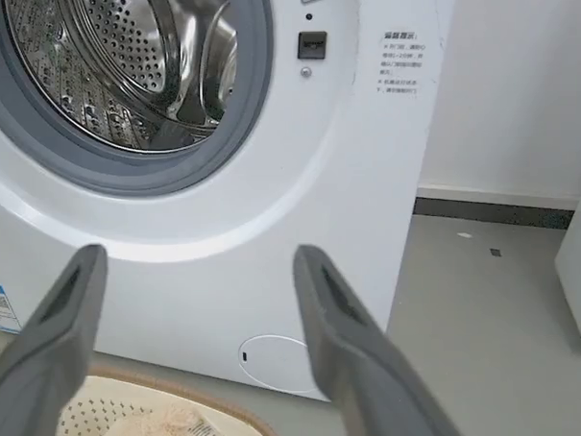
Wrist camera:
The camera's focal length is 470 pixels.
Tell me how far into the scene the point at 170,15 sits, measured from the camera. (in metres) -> around 0.765 metres
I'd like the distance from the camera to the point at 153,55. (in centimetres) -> around 80.6 centimetres
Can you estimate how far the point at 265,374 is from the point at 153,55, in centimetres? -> around 56.4 centimetres
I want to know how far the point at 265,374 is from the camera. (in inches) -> around 24.6 inches
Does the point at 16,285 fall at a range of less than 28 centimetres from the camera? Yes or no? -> no
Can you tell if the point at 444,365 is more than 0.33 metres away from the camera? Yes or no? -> yes
